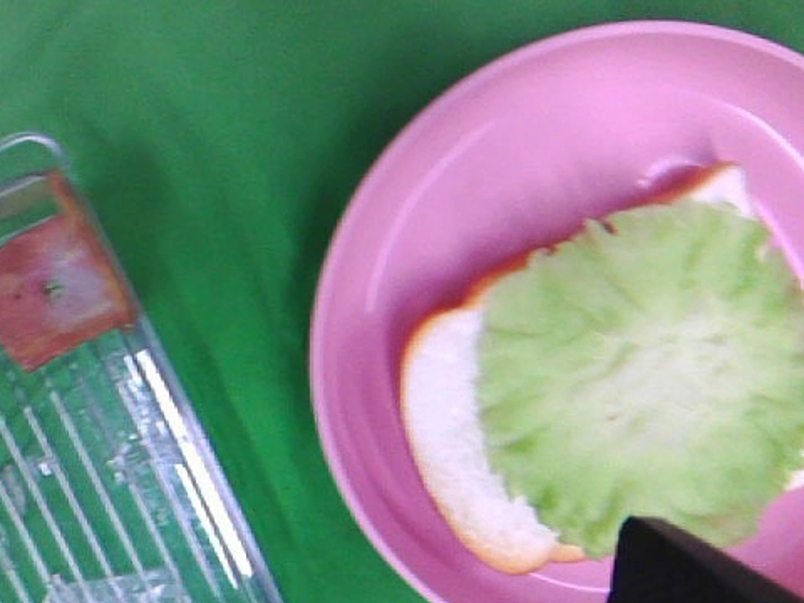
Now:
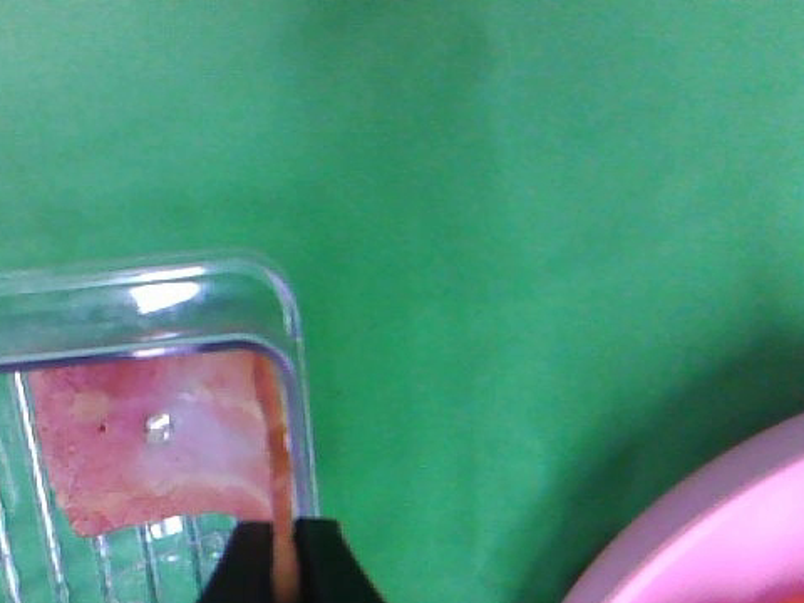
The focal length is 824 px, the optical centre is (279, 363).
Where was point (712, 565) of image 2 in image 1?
[414, 260]
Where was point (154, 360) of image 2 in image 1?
[30, 241]
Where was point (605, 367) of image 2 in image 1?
[307, 162]
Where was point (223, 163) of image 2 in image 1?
[37, 114]
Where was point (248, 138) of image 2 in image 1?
[46, 95]
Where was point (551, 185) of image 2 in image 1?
[228, 63]
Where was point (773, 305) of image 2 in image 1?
[390, 90]
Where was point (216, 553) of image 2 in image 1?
[118, 362]
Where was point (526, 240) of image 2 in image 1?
[228, 100]
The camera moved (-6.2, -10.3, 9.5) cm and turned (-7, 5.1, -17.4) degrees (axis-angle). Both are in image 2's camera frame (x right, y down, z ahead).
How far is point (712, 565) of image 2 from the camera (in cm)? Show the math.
In image 1: (414, 260)
Lens distortion: small
Without the rotation = (414, 260) rotated by (7, -5.1, 17.4) degrees = (382, 194)
Shift in y = 194 - 565 = -371 px
Pixels from centre = 194 - 363 = -169 px
Depth = (focal length * move down - pixels from centre * move ahead) / shift = (824 * (-10.3) - (-169) * 9.5) / (-371) = (-8487.2 - (-1605.5)) / (-371) = -6881.7 / (-371) = 18.5 cm
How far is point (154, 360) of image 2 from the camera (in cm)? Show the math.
In image 1: (30, 241)
Lens distortion: small
Without the rotation = (30, 241) rotated by (7, -5.1, 17.4) degrees = (6, 46)
Shift in y = 46 - 360 = -314 px
Pixels from centre = 46 - 363 = -317 px
Depth = (focal length * move down - pixels from centre * move ahead) / shift = (824 * (-10.3) - (-317) * 9.5) / (-314) = (-8487.2 - (-3011.5)) / (-314) = -5475.7 / (-314) = 17.4 cm
